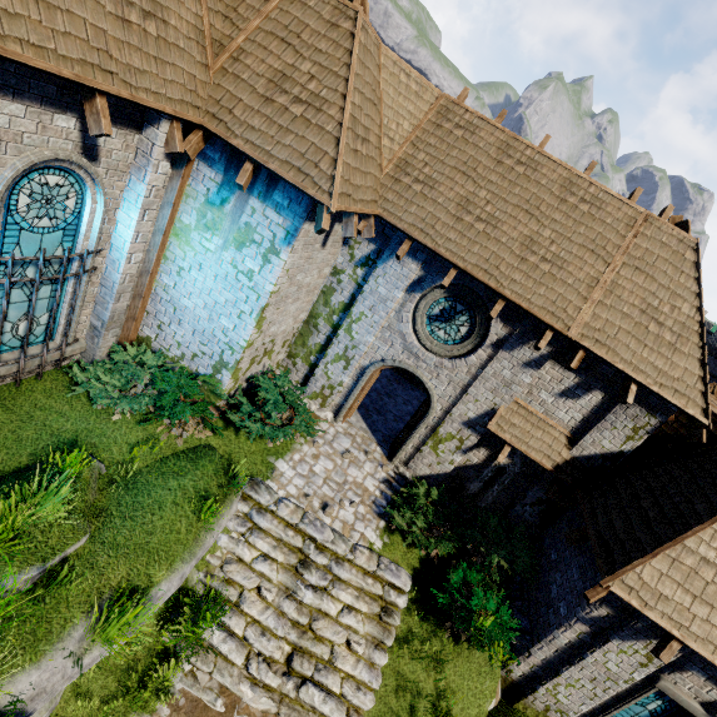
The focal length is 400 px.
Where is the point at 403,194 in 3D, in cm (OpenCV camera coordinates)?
(111, -407, 977)

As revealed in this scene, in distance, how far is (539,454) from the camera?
10.3 meters

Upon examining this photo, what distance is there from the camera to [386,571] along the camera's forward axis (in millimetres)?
9419

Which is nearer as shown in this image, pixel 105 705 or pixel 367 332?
pixel 105 705

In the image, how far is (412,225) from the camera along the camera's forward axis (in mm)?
9654

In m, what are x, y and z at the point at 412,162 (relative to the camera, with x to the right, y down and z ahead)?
(1.35, -4.95, 9.91)

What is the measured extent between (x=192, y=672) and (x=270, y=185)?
9328 mm

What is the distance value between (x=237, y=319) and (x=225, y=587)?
18.0 feet

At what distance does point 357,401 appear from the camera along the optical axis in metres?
12.0

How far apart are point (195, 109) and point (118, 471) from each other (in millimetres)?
6929

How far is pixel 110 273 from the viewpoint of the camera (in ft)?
26.7

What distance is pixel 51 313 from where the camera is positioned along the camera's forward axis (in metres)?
7.88

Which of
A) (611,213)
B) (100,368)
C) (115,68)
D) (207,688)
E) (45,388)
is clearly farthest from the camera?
(611,213)

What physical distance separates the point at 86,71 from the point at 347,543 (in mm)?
9799

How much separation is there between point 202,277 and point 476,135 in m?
7.66

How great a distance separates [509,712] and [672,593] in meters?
4.76

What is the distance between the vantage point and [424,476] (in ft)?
38.9

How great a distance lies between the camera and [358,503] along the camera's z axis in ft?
34.3

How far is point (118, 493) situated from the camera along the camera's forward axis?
747 centimetres

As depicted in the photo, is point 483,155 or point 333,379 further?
point 333,379

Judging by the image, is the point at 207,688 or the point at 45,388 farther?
the point at 45,388

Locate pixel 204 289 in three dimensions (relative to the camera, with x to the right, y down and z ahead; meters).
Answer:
(-3.48, -1.57, 9.00)

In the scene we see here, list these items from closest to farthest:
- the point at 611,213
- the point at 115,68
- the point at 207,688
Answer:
the point at 115,68 < the point at 207,688 < the point at 611,213
